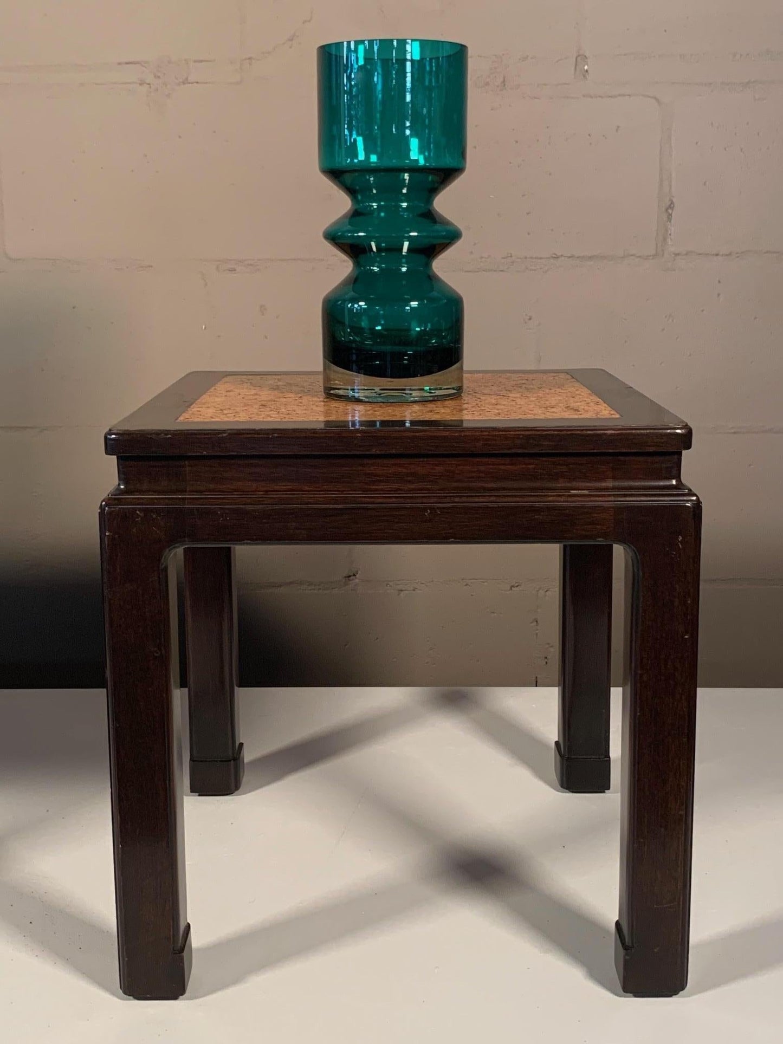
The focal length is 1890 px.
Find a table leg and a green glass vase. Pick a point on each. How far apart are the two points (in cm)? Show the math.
Table leg: pixel (657, 749), depth ≈ 133.4 cm
Green glass vase: pixel (390, 215), depth ≈ 146.8 cm
Offset across the image ≈ 44.1 cm
Depth offset = 146.8 − 133.4 = 13.4 cm
Straight-line distance = √(offset across the image² + depth offset²) = √(44.1² + 13.4²) = 46.1 cm
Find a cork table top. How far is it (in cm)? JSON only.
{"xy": [398, 424], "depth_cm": 134.2}
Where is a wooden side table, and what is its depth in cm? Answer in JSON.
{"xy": [403, 495], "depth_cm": 132.5}
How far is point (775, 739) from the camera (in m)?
1.831
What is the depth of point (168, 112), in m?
1.947
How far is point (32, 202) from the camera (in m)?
1.969
